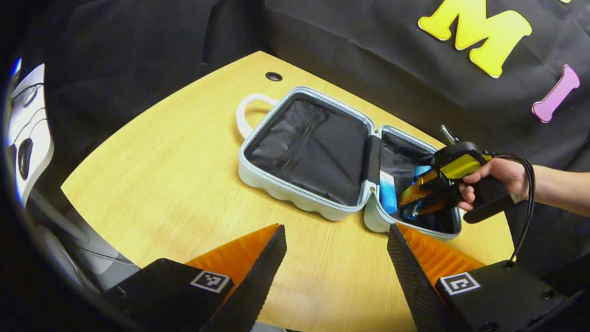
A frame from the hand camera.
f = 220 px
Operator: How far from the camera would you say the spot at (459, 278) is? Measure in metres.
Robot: I'd estimate 0.061 m.
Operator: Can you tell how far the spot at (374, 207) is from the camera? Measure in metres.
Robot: Depth: 0.336 m.
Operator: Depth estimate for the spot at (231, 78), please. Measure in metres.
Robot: Roughly 0.516 m from the viewpoint.
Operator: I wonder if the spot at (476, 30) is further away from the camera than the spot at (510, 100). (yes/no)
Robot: no
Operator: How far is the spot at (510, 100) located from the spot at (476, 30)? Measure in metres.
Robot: approx 0.322 m
